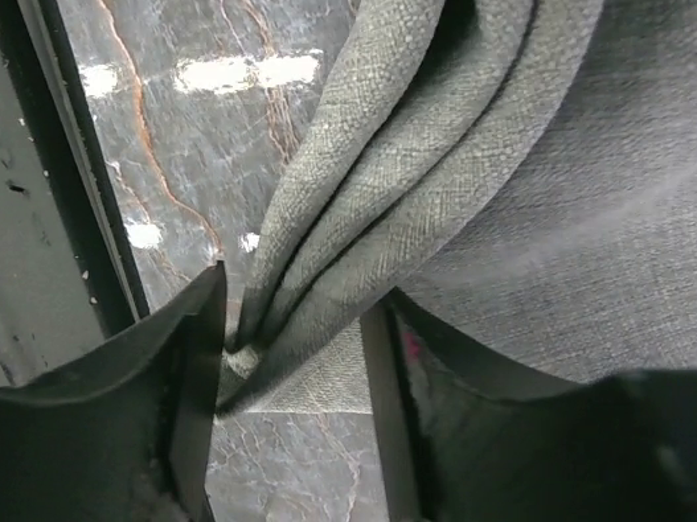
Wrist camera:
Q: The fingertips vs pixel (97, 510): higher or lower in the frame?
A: higher
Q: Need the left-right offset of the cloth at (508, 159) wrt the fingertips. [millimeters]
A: right 46 millimeters
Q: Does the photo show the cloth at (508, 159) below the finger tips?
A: no
